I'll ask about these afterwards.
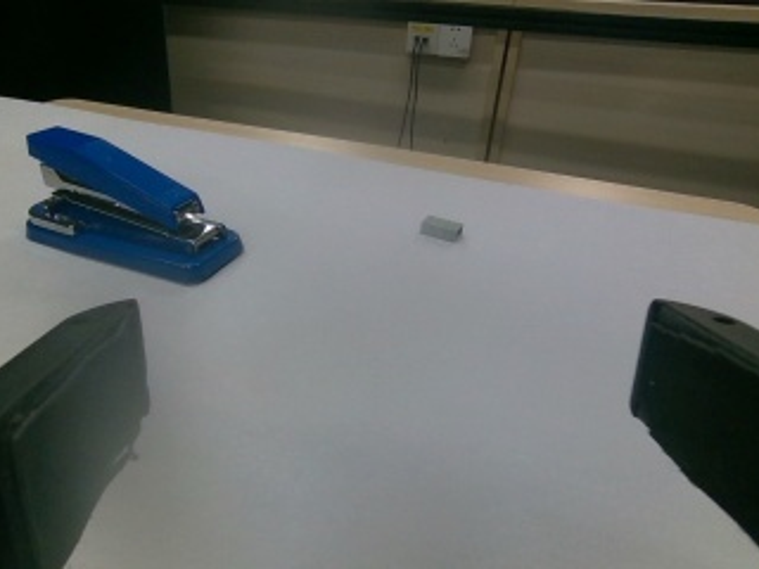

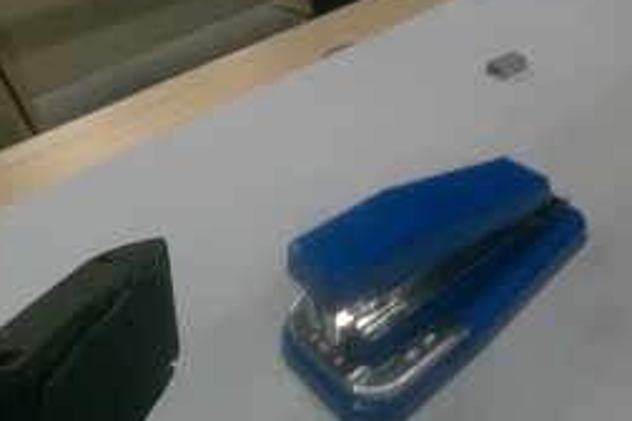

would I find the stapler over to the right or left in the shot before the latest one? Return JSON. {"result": "left"}
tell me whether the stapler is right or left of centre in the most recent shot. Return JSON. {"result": "right"}
